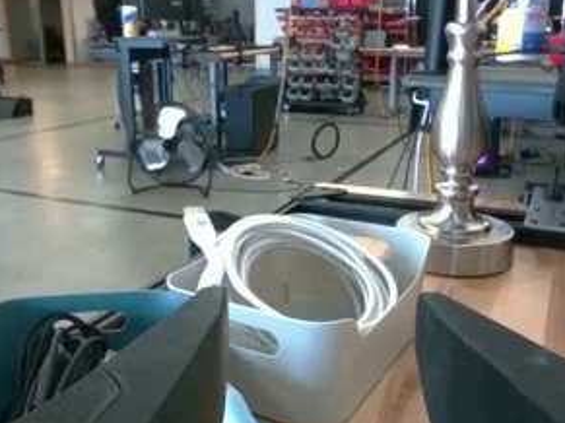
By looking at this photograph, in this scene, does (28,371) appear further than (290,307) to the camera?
No

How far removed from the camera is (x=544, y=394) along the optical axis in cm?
7.0

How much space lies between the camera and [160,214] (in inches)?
125.42

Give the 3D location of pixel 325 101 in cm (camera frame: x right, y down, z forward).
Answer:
(32.1, -83.7, 481.2)

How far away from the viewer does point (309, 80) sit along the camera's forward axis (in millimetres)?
4797

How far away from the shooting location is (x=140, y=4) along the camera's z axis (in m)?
3.95

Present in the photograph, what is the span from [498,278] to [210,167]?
3367 millimetres

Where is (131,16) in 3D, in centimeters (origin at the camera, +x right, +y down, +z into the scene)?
(-96.1, -123.5, 394.6)

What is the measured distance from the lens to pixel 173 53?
381.2 cm

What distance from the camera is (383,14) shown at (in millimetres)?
4786

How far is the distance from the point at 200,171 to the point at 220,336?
3.79 m

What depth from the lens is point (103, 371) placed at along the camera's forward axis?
0.07 meters

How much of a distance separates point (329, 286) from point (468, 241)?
163mm

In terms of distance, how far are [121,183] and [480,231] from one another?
10.778ft

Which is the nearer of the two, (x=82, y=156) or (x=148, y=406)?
(x=148, y=406)

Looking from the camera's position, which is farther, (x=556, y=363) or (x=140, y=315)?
(x=140, y=315)

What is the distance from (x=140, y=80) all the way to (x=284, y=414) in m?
3.62

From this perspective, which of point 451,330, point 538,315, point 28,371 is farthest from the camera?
point 538,315

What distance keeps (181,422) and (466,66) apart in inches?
23.82

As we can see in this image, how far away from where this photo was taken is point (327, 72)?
4758 mm

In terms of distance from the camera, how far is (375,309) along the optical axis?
1.421 feet

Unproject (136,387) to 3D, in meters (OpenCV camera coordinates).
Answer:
(-0.016, 0.020, 0.070)

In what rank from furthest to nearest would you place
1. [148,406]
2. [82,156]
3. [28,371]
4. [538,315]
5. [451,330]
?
[82,156], [538,315], [28,371], [451,330], [148,406]
